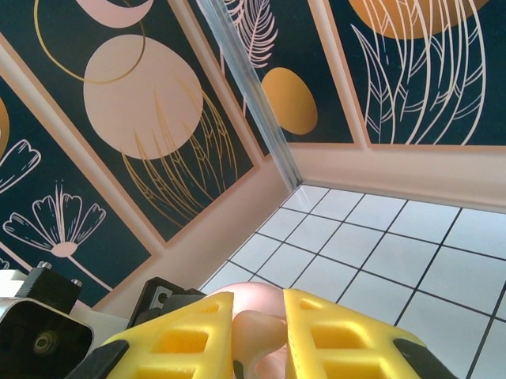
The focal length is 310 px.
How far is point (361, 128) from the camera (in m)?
0.67
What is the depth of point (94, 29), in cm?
58.3
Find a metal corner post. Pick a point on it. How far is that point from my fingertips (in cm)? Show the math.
Where the fingertips would meet: at (259, 307), depth ≈ 9.3 cm
Metal corner post: at (253, 95), depth ≈ 80.3 cm
Forward = object depth - fingertip depth = 80.3 - 9.3 = 71.0 cm
Right of the fingertips ≈ 0.0 cm
Down from the fingertips ≈ -28.6 cm
Distance = sqrt(forward^2 + right^2 + down^2) = sqrt(71.0^2 + 0.0^2 + (-28.6)^2) = 76.5 cm
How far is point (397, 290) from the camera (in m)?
0.50
